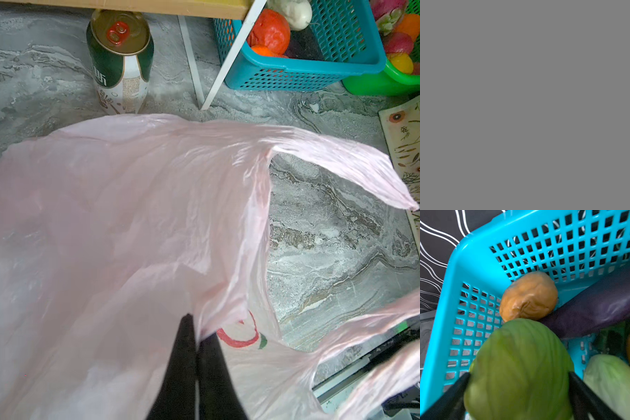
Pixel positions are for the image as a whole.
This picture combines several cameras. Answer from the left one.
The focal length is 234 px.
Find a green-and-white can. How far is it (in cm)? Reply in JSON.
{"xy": [122, 61], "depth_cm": 22.4}
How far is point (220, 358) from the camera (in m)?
0.07
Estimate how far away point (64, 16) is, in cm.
32.8
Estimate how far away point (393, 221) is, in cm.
45.1
